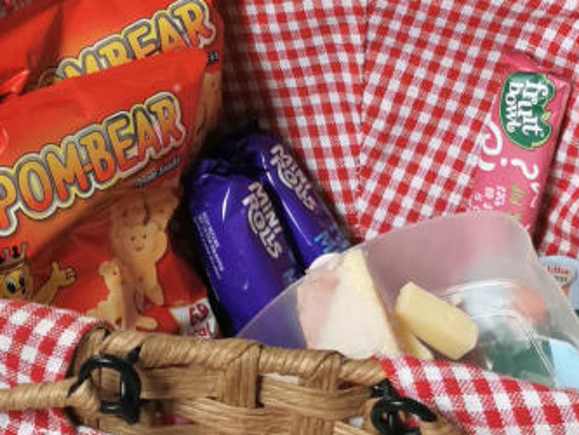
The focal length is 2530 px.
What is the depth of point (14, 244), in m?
1.059
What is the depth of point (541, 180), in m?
1.157
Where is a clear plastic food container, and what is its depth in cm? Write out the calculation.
Position in the image: (456, 279)
Opposite edges: (240, 327), (578, 317)
Apparent size = √((578 − 240)² + (327 − 317)²) = 338 px
Actual size ≈ 14.0 cm
Depth = focal length × actual size / apparent size = 2530 × 14.0 / 338 = 104.8 cm
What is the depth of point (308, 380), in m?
0.914
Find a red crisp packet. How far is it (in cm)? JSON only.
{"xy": [80, 194], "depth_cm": 107.9}
